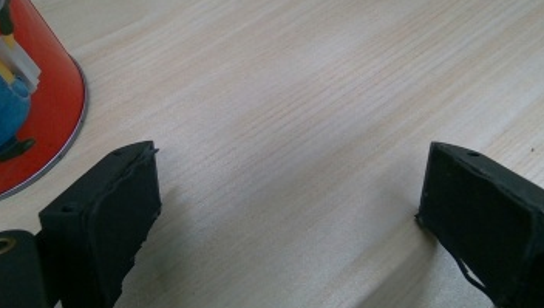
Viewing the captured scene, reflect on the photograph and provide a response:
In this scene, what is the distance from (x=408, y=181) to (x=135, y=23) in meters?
0.12

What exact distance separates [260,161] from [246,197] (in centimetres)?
1.3

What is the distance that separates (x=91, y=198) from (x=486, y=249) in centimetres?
8.0

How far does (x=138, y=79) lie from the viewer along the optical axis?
0.13 m

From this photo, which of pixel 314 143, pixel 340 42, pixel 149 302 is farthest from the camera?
pixel 340 42

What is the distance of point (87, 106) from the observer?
4.72 inches

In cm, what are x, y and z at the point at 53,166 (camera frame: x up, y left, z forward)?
(-0.4, 7.3, 10.9)

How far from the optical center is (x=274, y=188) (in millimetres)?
108

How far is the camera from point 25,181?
10.4 cm

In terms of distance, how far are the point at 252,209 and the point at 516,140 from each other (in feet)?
0.31

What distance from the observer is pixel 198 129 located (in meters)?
0.12

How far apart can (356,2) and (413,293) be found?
0.12m

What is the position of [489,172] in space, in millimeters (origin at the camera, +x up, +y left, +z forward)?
(-4, -46, 72)

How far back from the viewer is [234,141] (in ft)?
0.38

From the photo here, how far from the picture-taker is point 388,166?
0.11 meters

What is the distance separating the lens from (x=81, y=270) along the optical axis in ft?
0.20

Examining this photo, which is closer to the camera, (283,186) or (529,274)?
(529,274)

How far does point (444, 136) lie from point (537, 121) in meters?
0.04

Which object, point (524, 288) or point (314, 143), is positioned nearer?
point (524, 288)

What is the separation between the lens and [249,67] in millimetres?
129

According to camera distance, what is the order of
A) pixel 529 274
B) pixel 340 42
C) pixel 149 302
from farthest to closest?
1. pixel 340 42
2. pixel 149 302
3. pixel 529 274

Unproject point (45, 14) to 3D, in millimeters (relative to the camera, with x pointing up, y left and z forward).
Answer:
(60, 98, 140)

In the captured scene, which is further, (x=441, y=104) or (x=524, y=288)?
(x=441, y=104)
